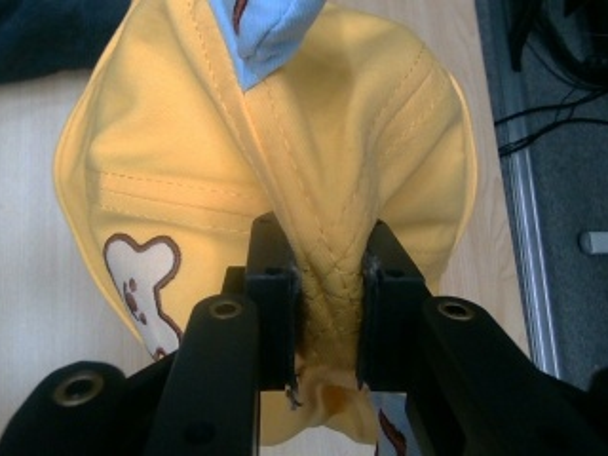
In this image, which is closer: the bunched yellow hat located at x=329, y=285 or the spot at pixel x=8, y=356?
The bunched yellow hat located at x=329, y=285 is the nearer one.
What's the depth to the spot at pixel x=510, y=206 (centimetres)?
Maybe 130.3 cm.
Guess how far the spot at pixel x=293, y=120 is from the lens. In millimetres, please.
I'd say 83 mm.
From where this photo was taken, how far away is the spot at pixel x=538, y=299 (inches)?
51.2 in from the camera.
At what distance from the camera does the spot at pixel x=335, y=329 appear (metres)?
About 0.091 m.
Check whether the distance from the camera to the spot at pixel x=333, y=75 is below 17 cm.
Yes.
